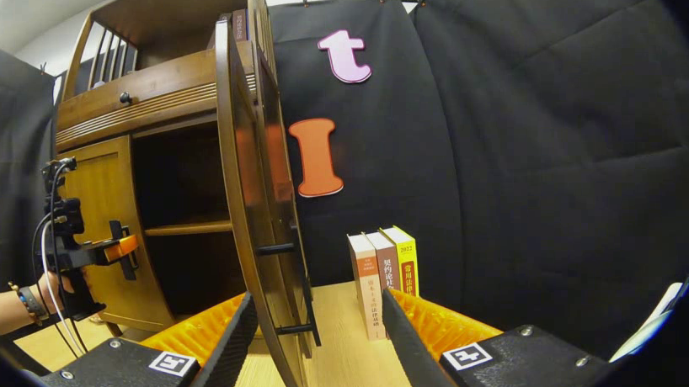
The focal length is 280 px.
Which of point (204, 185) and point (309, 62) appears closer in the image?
point (204, 185)

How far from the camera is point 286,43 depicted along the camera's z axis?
0.92m

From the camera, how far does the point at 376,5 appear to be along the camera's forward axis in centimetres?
98.3

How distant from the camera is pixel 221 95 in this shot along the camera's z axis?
15.1 cm

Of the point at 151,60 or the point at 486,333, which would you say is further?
the point at 151,60

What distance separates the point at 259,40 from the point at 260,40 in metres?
0.02

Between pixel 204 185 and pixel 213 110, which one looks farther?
pixel 204 185

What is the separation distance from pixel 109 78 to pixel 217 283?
2.943ft

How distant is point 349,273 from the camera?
3.142ft

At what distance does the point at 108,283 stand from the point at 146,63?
0.92 metres

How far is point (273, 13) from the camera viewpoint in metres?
0.91

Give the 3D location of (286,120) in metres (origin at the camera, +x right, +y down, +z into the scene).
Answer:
(-0.206, -0.297, 0.923)

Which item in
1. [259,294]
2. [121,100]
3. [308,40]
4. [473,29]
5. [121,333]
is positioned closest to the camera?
[259,294]

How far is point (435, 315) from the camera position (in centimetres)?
11.3

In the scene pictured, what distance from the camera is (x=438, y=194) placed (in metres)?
0.98

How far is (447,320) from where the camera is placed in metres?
0.11

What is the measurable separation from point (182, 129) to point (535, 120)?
2.979 feet

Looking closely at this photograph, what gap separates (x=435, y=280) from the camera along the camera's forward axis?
3.217 ft

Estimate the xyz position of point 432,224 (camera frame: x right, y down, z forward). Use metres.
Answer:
(0.335, 0.136, 0.982)

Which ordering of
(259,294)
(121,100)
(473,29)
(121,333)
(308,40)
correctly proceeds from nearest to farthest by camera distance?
(259,294) → (121,100) → (121,333) → (473,29) → (308,40)

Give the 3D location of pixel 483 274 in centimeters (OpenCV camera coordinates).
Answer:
(53.7, 36.0, 89.2)

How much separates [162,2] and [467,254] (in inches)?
59.47

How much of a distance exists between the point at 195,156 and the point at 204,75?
416mm
